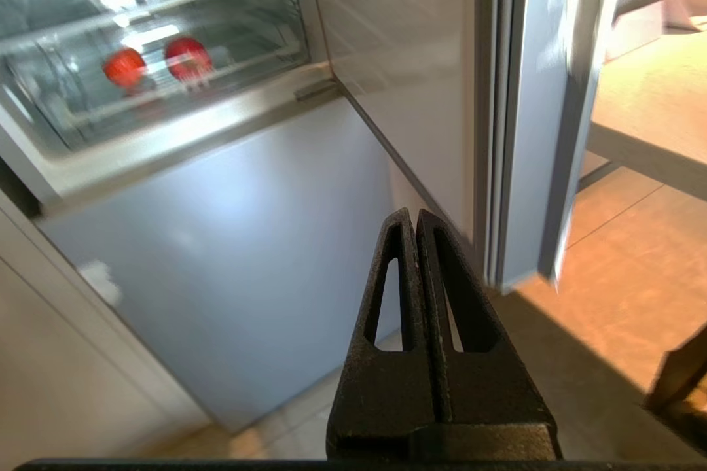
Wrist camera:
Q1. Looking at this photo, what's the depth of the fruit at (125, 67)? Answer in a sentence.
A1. The estimated depth of the fruit at (125, 67) from the camera is 71.2 centimetres.

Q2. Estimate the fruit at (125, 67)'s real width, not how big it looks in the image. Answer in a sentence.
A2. The estimated width of the fruit at (125, 67) is 6.6 centimetres.

